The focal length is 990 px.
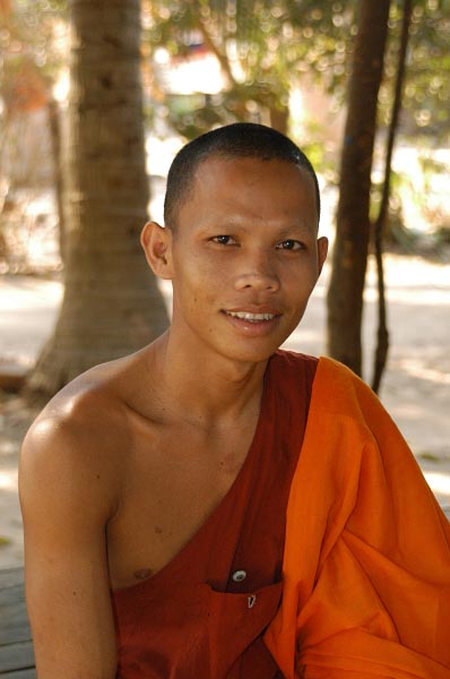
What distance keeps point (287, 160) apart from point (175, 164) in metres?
0.24

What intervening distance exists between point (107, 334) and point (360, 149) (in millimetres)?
2418

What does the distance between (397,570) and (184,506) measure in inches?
20.4

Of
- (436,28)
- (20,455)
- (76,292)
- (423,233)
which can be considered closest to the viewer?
(20,455)

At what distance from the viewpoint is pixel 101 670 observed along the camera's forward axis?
171 cm

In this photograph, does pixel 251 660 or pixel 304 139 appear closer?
pixel 251 660

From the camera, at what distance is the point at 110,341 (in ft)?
18.2

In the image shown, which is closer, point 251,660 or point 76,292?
point 251,660

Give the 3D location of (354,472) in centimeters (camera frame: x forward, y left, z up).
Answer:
(211, -28, -28)

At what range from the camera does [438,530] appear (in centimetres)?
219

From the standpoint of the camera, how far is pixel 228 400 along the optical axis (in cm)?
204

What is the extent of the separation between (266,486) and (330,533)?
197 millimetres

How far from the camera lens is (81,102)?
5.52 meters

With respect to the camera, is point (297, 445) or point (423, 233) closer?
point (297, 445)

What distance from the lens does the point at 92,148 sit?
18.0 feet

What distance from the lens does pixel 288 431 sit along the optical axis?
2.12 metres

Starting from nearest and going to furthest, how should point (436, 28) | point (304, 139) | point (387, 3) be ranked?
point (387, 3) → point (436, 28) → point (304, 139)

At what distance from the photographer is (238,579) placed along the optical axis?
77.1 inches

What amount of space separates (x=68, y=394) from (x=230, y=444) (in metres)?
0.39

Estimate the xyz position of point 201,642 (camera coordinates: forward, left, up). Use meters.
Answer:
(1.88, 0.04, -0.57)

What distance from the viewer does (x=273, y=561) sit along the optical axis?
2.03 metres

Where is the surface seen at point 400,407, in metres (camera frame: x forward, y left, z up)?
(6.32, -1.12, -0.44)

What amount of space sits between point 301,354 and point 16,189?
9555 millimetres
